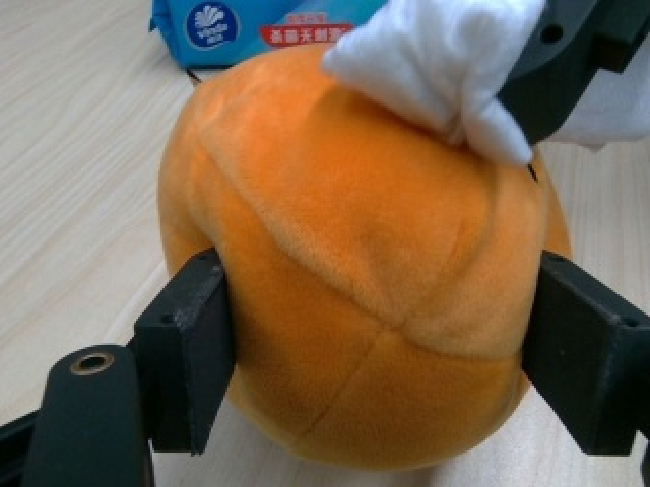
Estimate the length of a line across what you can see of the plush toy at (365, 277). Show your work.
Real size ≈ 8.0 cm
Edge pixels: (161, 172), (520, 357)
Size in pixels = √((520 - 161)² + (357 - 172)²) = 404 px
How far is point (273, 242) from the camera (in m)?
0.07
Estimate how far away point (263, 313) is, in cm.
7.7
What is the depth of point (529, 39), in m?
0.06
